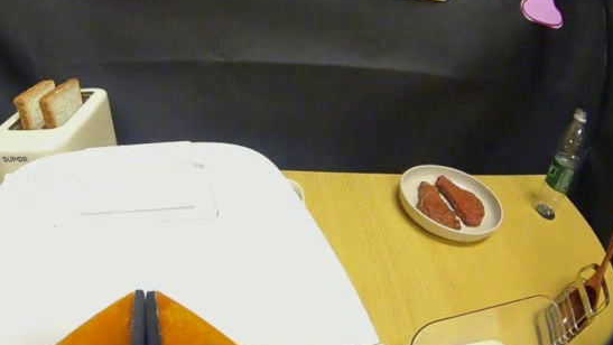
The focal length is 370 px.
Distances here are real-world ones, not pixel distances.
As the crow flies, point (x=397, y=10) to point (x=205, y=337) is 671 millimetres.
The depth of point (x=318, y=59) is 614 millimetres.
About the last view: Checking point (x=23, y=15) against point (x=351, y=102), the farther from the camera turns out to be point (x=351, y=102).
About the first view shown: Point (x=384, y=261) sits 443 millimetres from the camera.
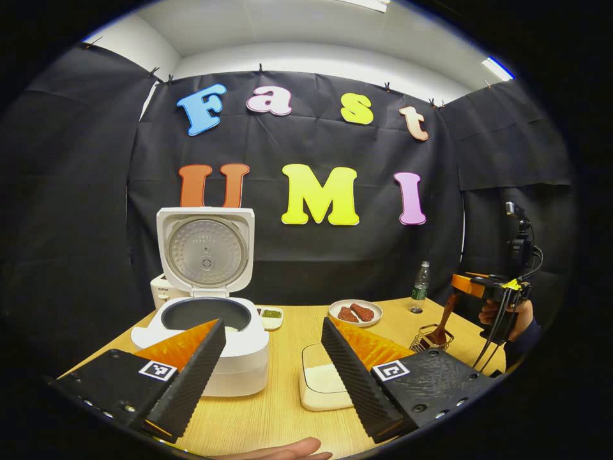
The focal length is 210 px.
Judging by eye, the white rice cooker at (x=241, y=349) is 222 millimetres from the camera.
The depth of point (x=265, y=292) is 792 millimetres.
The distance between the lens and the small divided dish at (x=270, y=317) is 595 millimetres.
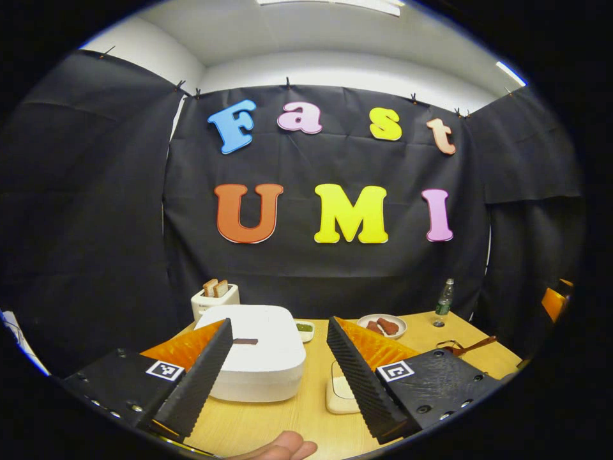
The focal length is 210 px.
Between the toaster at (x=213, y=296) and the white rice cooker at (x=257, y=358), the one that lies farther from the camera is the toaster.
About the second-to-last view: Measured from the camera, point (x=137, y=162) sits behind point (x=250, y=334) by 365 millimetres.
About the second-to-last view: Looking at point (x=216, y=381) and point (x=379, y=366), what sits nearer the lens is point (x=379, y=366).
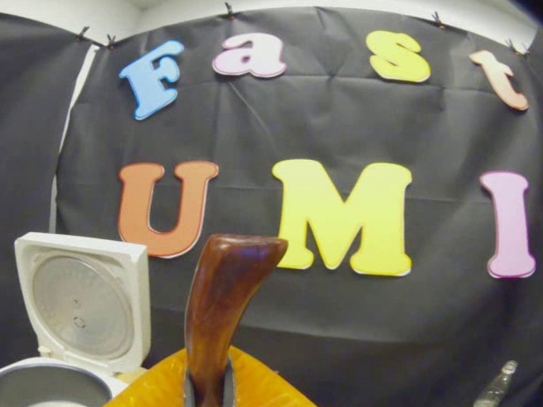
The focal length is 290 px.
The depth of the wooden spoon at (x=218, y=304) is 94 millimetres.
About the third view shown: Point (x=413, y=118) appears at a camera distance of 863 millimetres.
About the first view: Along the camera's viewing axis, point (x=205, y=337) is 112 millimetres out.
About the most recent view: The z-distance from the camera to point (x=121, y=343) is 294 millimetres.
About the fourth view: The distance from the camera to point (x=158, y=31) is 888 millimetres.
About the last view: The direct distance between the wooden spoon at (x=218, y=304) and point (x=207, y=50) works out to 1031 millimetres.
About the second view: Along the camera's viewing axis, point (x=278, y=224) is 815 millimetres out.
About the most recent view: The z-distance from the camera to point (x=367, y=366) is 565 millimetres.
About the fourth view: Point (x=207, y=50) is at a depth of 859 millimetres.
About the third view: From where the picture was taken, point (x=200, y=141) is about 833 millimetres away.
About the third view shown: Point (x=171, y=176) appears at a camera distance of 781 millimetres.
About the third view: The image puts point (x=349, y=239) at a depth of 865 millimetres.
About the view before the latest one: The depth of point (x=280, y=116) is 864 millimetres.
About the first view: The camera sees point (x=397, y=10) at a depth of 604 millimetres.
